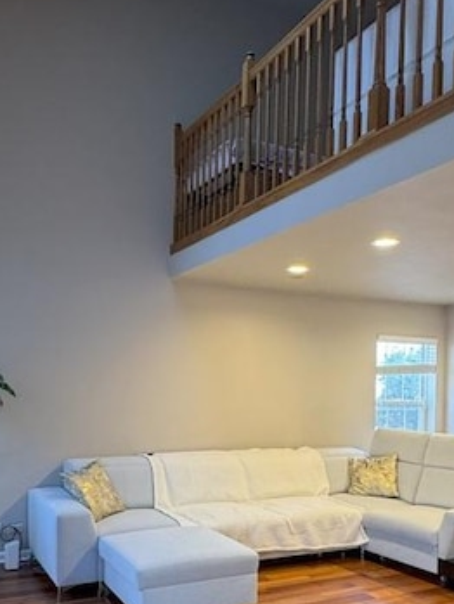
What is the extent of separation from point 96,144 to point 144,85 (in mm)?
704

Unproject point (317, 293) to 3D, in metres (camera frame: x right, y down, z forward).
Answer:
(0.87, -0.02, 6.18)

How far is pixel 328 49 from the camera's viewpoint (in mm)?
3697

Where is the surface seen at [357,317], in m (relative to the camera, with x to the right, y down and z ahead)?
(1.33, 0.22, 6.51)

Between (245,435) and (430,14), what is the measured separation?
3700 mm

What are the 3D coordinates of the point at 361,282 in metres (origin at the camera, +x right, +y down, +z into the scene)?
(1.17, -0.11, 5.63)

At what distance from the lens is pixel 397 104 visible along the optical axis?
3.03 metres

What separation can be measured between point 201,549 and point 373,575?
1760mm

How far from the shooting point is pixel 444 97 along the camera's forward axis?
2.71 m

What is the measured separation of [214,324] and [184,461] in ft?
4.28

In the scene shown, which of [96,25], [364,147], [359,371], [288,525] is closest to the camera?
[364,147]

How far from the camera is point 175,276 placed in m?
5.41

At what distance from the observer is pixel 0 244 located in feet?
15.7

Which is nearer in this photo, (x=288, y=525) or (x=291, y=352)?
(x=288, y=525)

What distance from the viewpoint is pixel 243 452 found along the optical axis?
533cm

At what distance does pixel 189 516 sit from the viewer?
4.46 m

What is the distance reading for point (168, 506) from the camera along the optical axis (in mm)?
4722

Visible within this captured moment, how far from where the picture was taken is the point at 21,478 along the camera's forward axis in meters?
4.61

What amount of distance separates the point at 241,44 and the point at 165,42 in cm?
78

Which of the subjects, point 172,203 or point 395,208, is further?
point 172,203

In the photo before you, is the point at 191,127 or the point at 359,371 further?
the point at 359,371

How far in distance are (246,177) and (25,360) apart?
218 cm

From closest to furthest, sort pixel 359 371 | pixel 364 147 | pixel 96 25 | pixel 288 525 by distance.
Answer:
pixel 364 147, pixel 288 525, pixel 96 25, pixel 359 371
